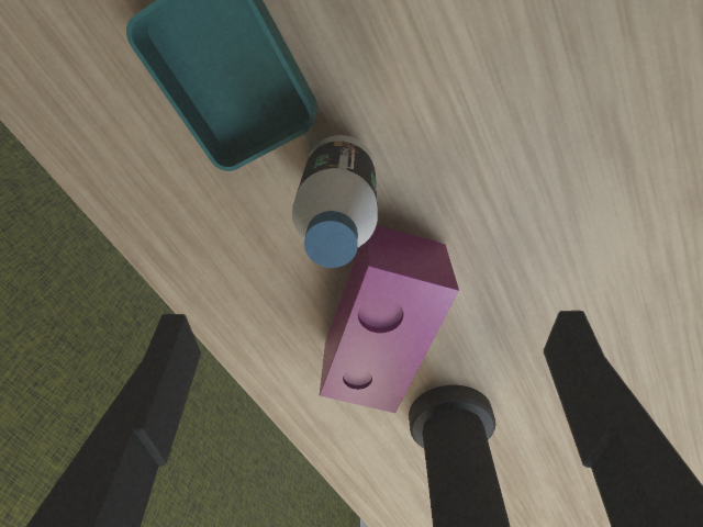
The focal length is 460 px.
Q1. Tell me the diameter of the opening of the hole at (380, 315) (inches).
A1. 1.4

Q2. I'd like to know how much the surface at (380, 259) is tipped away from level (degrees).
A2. 90

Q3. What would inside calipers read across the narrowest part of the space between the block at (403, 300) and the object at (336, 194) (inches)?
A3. 0.9

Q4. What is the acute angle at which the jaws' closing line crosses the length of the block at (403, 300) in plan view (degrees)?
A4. 72

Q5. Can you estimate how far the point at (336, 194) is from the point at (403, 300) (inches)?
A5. 4.3

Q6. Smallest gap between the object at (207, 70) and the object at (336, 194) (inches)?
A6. 0.6

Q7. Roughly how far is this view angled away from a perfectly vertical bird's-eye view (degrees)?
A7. 32

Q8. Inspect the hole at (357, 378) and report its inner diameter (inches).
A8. 1.0

